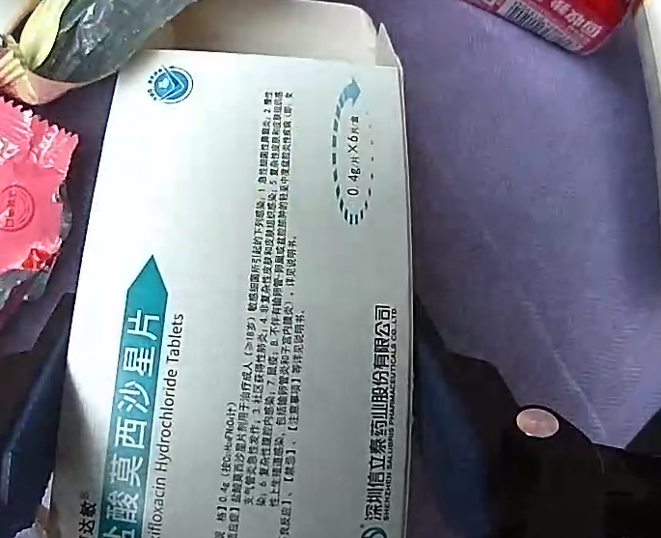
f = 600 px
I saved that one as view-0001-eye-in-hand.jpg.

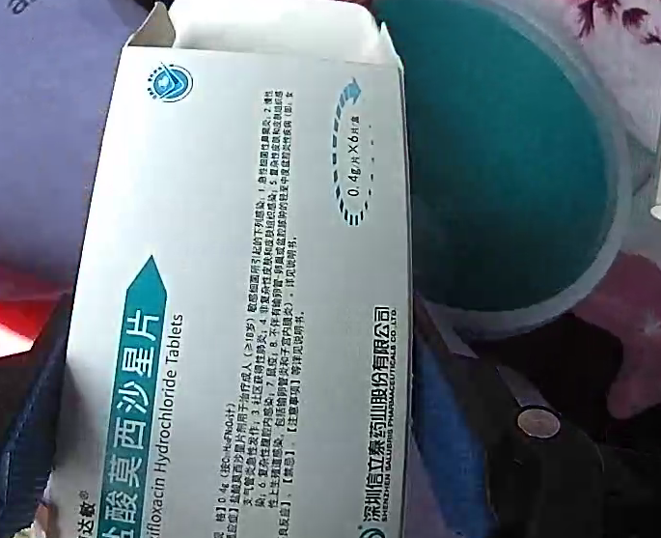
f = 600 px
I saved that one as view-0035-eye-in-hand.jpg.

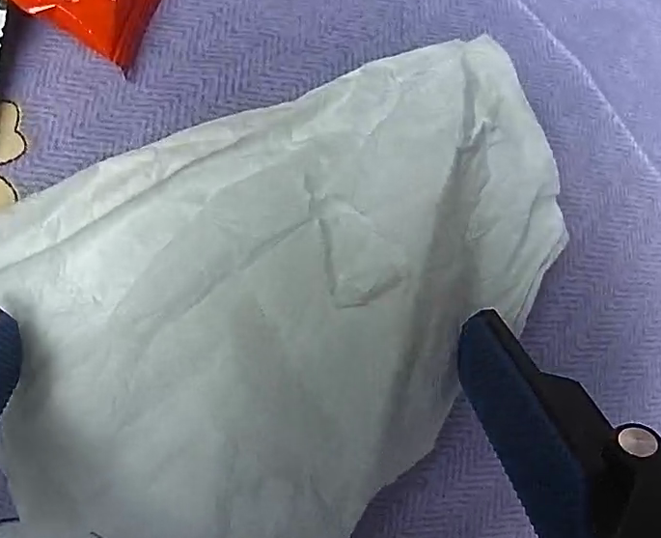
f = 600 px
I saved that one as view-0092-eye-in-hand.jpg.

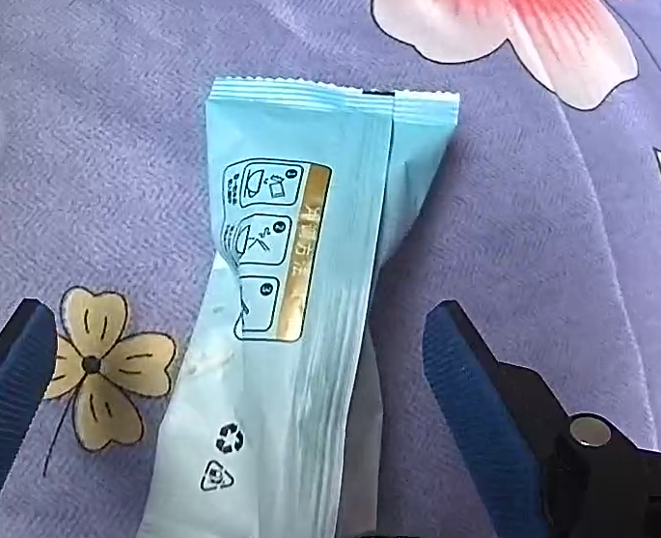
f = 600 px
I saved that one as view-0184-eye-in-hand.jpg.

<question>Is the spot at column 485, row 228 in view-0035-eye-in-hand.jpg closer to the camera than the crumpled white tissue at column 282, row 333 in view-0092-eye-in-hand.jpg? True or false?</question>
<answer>False.</answer>
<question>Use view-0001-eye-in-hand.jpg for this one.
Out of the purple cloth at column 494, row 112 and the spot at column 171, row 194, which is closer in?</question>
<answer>The spot at column 171, row 194.</answer>
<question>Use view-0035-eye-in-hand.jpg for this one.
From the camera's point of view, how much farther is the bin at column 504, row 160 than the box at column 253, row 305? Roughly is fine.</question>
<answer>About 36 cm.</answer>
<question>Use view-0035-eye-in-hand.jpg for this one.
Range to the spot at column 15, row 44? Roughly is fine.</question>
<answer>About 23 cm.</answer>
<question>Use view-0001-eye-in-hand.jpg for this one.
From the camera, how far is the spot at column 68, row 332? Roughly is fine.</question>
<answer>About 10 cm.</answer>
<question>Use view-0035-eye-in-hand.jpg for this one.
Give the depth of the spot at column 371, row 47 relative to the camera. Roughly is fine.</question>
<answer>About 14 cm.</answer>
